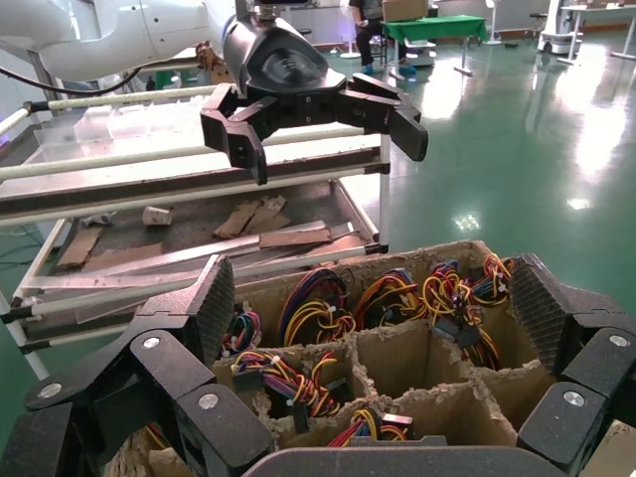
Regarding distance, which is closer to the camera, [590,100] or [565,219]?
[565,219]

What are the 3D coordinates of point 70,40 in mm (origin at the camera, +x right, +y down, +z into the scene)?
(-270, -217, 487)

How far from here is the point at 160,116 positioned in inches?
63.80

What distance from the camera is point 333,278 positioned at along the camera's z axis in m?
0.490

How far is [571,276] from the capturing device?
6.709 ft

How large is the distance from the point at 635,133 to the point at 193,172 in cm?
373.7

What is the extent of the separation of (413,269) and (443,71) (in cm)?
552.2

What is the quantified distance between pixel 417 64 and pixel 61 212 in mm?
5059

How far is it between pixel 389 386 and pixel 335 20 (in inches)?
244.54

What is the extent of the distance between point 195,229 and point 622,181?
274.5 cm

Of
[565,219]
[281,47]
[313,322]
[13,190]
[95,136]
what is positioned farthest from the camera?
[565,219]

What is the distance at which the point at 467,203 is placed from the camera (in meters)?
2.706

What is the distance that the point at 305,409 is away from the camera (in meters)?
0.348

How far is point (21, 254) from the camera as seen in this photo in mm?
2749

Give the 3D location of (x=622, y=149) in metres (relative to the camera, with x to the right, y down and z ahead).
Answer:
(2.325, -0.681, 3.168)

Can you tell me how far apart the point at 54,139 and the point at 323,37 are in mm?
5159

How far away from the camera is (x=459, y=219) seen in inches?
100.45

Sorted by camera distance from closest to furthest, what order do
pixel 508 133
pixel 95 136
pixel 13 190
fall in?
pixel 13 190 < pixel 95 136 < pixel 508 133

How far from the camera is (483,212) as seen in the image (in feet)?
8.537

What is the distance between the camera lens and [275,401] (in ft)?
1.248

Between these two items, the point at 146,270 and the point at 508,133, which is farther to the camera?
the point at 508,133

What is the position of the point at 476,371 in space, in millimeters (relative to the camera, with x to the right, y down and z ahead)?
(141, 118, 377)

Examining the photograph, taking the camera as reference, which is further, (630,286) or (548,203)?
(548,203)
